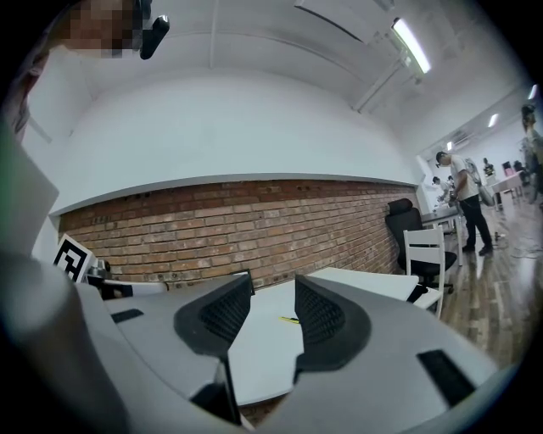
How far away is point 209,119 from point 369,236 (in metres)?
1.683

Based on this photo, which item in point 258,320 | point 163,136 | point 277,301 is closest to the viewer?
point 258,320

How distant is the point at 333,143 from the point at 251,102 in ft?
2.698

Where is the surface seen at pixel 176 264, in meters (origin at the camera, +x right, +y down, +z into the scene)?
(-0.542, 0.278, 0.600)

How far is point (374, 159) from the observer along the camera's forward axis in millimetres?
1233

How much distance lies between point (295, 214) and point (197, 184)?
2.202ft

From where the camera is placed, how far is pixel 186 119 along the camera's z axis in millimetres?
686

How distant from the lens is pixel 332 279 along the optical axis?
0.618 m

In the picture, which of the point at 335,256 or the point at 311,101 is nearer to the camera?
the point at 335,256

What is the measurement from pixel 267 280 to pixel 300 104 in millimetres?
1633

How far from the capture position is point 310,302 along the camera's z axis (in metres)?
0.082

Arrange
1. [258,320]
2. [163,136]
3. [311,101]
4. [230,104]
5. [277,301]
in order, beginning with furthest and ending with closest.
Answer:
[311,101], [230,104], [163,136], [277,301], [258,320]

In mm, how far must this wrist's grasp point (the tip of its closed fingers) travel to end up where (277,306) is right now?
496

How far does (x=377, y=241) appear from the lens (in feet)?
3.548

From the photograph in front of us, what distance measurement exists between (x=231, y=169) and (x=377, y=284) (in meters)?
0.906

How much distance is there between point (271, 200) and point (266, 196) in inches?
1.78

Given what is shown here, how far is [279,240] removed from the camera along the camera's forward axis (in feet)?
2.648

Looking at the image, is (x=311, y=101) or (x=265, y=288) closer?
(x=265, y=288)

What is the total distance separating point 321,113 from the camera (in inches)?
45.60

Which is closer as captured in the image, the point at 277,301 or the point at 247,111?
the point at 277,301

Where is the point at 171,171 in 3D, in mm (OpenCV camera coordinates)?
(-562, -242, 585)

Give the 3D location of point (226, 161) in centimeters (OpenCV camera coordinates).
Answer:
(-26.7, -31.3, 69.3)

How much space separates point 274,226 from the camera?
82.3cm

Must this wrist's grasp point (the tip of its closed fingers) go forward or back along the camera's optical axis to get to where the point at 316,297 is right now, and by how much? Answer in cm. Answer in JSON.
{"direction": "back", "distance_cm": 3.0}

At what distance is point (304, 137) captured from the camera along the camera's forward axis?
0.935 meters

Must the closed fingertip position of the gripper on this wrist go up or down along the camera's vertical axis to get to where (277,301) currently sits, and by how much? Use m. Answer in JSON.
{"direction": "down", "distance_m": 0.342}

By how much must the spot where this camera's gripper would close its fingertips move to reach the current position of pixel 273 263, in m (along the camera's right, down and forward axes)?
(0.013, 0.244, 0.651)
